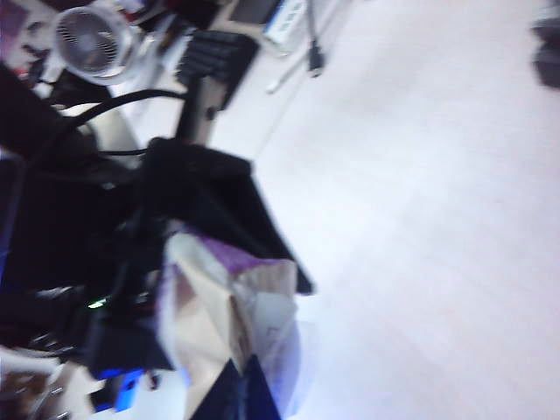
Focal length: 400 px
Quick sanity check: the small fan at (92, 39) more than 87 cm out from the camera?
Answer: yes
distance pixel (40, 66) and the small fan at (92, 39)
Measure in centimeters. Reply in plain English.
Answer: Around 287.7 cm, point to point.
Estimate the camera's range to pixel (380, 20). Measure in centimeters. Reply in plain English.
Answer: Around 45.9 cm.
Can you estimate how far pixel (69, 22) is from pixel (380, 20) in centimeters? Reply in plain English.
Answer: Approximately 105.2 cm.
